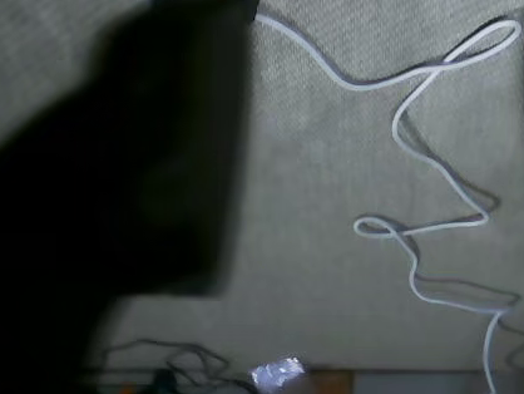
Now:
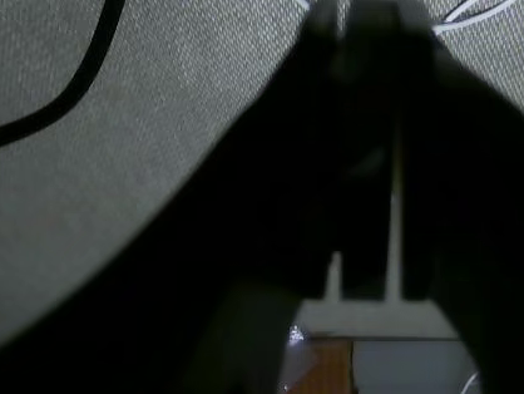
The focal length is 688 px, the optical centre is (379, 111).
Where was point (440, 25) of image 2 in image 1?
[439, 66]
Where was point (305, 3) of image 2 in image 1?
[307, 43]
